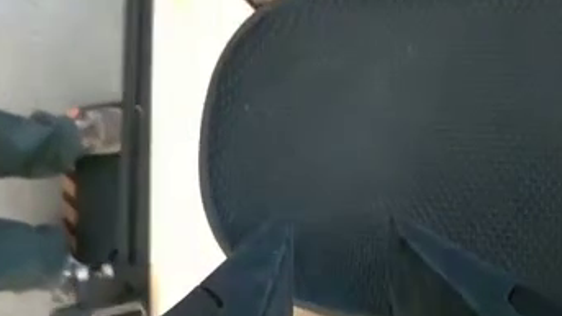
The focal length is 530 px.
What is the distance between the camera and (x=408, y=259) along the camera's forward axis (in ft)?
0.30

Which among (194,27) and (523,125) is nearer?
(523,125)

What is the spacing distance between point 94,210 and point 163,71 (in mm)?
1020

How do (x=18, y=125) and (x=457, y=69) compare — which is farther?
(x=18, y=125)

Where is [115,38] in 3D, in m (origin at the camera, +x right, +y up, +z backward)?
(-0.400, 0.291, -1.302)

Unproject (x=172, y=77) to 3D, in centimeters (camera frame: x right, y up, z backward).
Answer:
(-6.3, 4.7, -31.5)

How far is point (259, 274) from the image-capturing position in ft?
0.25

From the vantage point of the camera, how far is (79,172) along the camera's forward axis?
1280 mm

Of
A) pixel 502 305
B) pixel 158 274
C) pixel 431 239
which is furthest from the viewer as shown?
pixel 158 274

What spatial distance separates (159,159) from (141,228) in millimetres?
41

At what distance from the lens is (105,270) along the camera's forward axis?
283 millimetres

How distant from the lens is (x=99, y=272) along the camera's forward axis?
0.28 metres

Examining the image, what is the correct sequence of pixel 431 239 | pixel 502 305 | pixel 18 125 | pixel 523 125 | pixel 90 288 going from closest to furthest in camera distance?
pixel 502 305, pixel 431 239, pixel 523 125, pixel 90 288, pixel 18 125

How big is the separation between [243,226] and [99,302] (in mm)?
146

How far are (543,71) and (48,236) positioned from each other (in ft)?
3.79

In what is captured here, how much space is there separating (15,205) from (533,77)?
134.7cm

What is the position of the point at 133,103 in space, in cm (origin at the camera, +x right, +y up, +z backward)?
(-8.7, 3.2, -32.0)

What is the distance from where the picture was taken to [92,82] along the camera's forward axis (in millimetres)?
1307

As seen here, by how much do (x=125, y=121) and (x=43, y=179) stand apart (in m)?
1.07

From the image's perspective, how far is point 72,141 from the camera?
1198 mm

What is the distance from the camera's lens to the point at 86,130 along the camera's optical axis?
1.22 m

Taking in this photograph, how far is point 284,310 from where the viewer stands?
0.08 meters

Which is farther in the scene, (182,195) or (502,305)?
(182,195)
